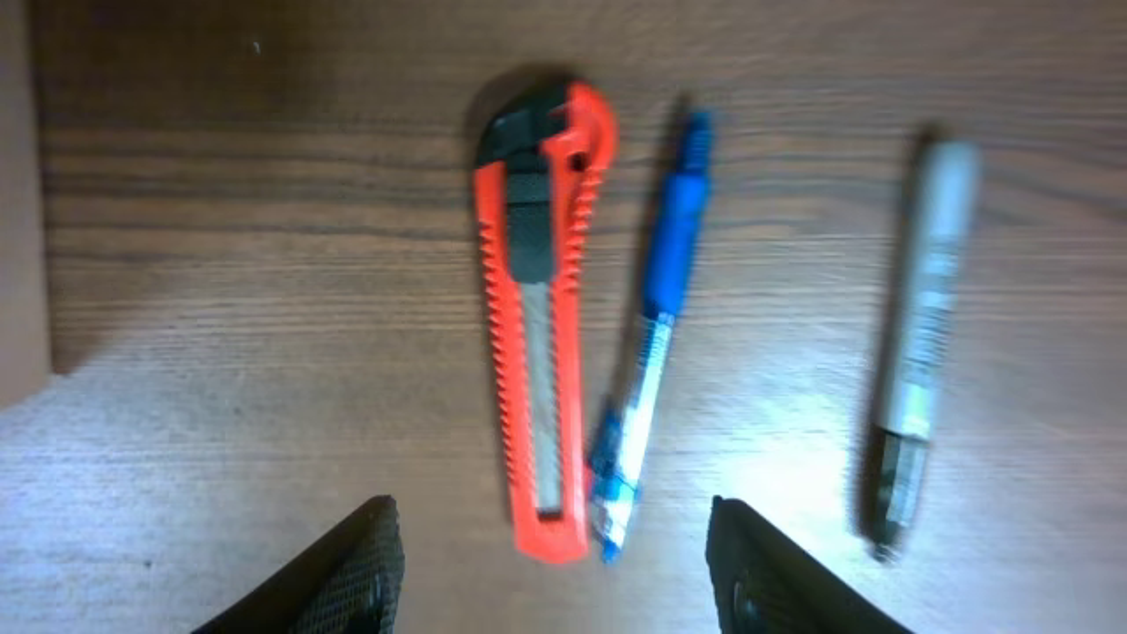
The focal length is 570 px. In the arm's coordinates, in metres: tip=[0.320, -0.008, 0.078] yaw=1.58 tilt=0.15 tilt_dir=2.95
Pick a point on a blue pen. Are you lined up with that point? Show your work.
Blue pen: pixel (624, 437)
Going straight down, the gripper lands at: (551, 352)
Gap right in the picture ~ 0.023 m
Gap up in the picture ~ -0.029 m
Picture right, in the arm's axes = (cos(yaw), sin(yaw)) = (cos(1.58), sin(1.58)) = (-0.009, 1.000)
Picture up, in the arm's axes = (-sin(yaw), cos(yaw)) = (-1.000, -0.009)
Move = gap right * picture right + gap up * picture up = 0.023 * (-0.009, 1.000) + (-0.029) * (-1.000, -0.009) = (0.029, 0.023) m
Target = tip + move = (0.320, -0.008) + (0.029, 0.023) = (0.349, 0.015) m
Distance to move = sqrt(0.029**2 + 0.023**2) = 0.037 m
Lined up (within 0.02 m)? 0.037 >= 0.02, so no
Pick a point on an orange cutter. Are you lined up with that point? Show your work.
Orange cutter: pixel (546, 150)
Going straight down, the gripper lands at: (551, 352)
Gap right in the picture ~ -0.001 m
Gap up in the picture ~ 0.059 m
Picture right, in the arm's axes = (cos(yaw), sin(yaw)) = (cos(1.58), sin(1.58)) = (-0.009, 1.000)
Picture up, in the arm's axes = (-sin(yaw), cos(yaw)) = (-1.000, -0.009)
Move = gap right * picture right + gap up * picture up = -0.001 * (-0.009, 1.000) + 0.059 * (-1.000, -0.009) = (-0.059, -0.002) m
Target = tip + move = (0.320, -0.008) + (-0.059, -0.002) = (0.261, -0.010) m
Distance to move = sqrt((-0.059)**2 + (-0.002)**2) = 0.059 m
Lined up (within 0.02 m)? 0.059 >= 0.02, so no
